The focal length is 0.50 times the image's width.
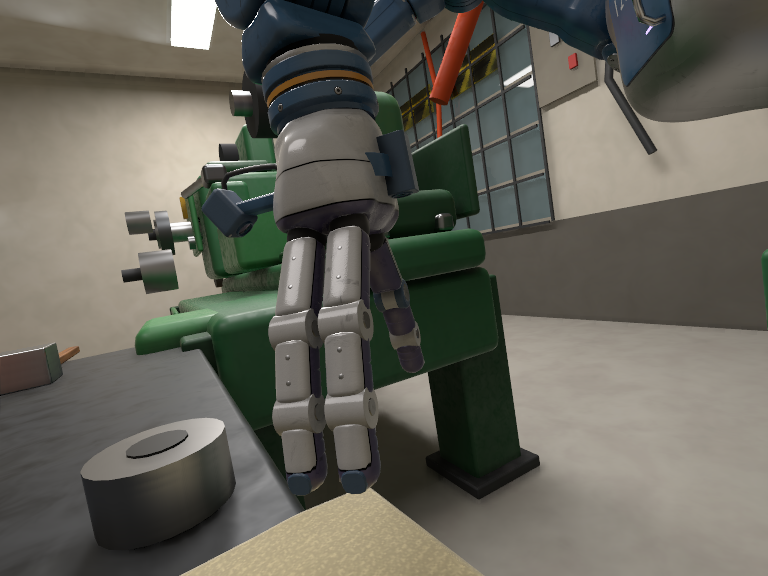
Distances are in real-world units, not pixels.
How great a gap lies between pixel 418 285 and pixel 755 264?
3.081m

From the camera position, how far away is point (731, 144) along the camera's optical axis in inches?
117.83

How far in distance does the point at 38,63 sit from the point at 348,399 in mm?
7246

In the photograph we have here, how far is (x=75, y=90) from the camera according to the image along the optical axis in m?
5.429

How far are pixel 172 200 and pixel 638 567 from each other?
653.5cm

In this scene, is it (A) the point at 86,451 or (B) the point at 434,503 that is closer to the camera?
(A) the point at 86,451

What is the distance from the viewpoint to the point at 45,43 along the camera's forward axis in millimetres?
4762

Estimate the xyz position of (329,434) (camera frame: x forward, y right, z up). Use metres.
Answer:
(2.408, -0.327, -0.880)

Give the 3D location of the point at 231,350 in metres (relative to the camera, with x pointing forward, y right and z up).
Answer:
(1.116, -0.425, -0.174)

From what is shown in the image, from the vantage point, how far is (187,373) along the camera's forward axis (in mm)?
825

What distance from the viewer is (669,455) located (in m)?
1.658

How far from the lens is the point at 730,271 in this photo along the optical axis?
10.263 ft

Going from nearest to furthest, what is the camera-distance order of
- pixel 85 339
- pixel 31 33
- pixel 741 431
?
pixel 741 431, pixel 31 33, pixel 85 339

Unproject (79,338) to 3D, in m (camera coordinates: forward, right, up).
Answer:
(5.416, -4.112, -0.682)

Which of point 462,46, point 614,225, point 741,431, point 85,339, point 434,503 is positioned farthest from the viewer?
point 85,339

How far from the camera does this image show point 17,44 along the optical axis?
4.701 metres

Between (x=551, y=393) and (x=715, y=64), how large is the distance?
239.6 cm

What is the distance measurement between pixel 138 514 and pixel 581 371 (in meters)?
2.974

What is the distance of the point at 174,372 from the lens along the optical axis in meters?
0.857

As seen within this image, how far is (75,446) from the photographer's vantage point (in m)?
0.497

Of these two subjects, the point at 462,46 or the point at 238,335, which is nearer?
the point at 238,335

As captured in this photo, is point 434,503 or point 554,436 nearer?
point 434,503

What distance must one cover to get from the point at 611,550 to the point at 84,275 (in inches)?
253.65
